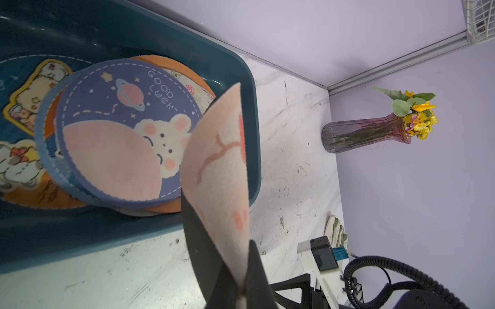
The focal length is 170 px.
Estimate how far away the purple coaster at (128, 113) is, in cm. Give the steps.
Real size ≈ 16.7 cm
Edges: (105, 200), (142, 61)
Size in the image = √((142 - 105)² + (200 - 61)²) = 144 px
Depth = focal length · real size / size in the image = 170 · 16.7 / 144 = 19.7 cm
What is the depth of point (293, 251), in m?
0.44
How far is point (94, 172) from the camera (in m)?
0.20
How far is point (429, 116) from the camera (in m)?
0.41
